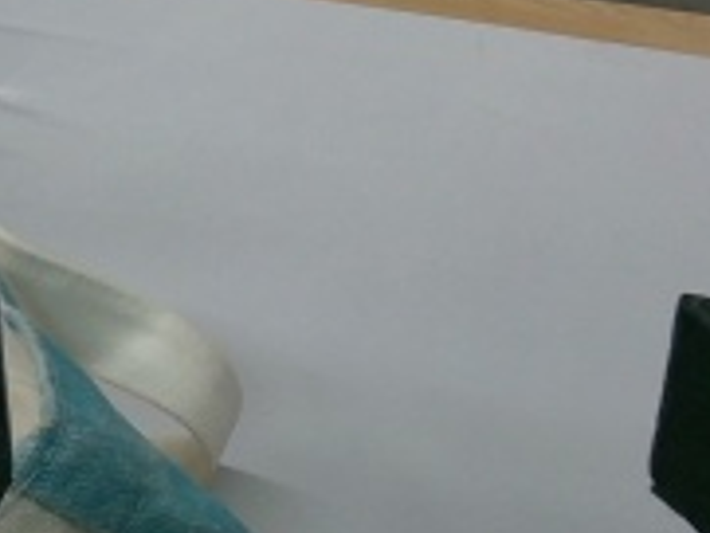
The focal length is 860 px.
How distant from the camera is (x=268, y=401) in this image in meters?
0.253

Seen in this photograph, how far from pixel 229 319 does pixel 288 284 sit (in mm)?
26

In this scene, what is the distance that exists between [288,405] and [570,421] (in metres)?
0.081

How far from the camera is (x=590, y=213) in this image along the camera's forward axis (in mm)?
327

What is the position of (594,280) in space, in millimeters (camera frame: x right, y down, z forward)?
(80, 5, 299)

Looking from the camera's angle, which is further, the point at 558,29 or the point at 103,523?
the point at 558,29

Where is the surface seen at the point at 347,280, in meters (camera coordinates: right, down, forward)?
(-0.004, 0.005, 0.294)

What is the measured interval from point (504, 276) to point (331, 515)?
0.112 m

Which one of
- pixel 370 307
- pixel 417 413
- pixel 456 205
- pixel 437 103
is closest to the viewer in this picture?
pixel 417 413

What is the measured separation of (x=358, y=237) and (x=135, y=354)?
0.417ft

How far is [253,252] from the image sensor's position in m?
0.303

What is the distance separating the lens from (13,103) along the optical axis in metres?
0.375

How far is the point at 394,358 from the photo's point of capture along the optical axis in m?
0.268

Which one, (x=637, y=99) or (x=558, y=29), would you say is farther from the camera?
(x=558, y=29)

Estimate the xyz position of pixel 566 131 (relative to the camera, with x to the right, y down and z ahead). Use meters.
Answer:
(0.086, -0.056, 0.368)

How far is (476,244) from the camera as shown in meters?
0.311

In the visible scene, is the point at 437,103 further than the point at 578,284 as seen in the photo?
Yes

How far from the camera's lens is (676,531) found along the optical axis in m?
0.227

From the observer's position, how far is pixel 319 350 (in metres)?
0.269

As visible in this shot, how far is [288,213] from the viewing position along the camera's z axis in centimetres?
32.0

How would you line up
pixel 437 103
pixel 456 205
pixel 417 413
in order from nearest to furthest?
pixel 417 413, pixel 456 205, pixel 437 103

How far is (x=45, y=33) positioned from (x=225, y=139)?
0.473 feet

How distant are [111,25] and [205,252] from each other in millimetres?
196
